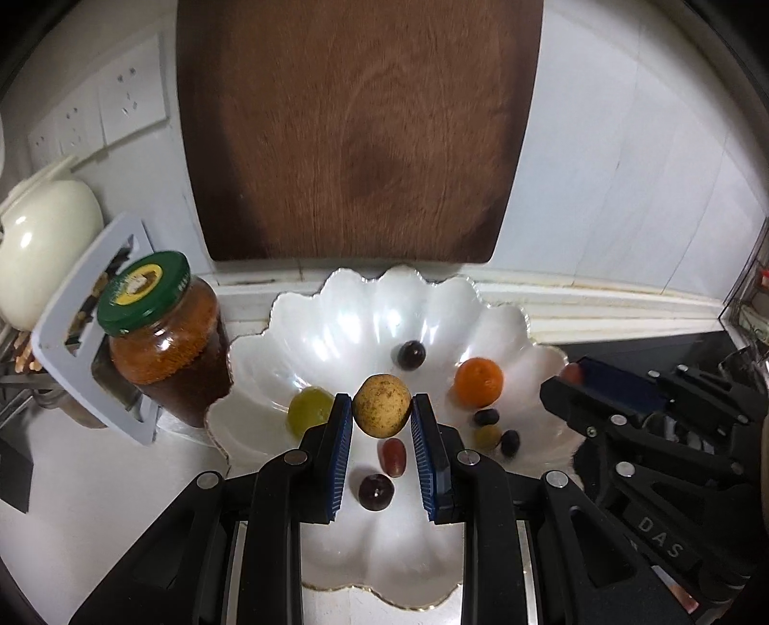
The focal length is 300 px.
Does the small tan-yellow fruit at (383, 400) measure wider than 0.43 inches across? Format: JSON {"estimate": true}
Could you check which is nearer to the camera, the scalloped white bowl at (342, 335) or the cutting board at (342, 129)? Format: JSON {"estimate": "cutting board"}
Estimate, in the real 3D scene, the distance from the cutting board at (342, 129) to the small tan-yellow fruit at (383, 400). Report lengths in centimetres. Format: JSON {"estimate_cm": 18.1}
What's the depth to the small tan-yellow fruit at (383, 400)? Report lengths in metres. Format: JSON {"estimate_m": 0.112}
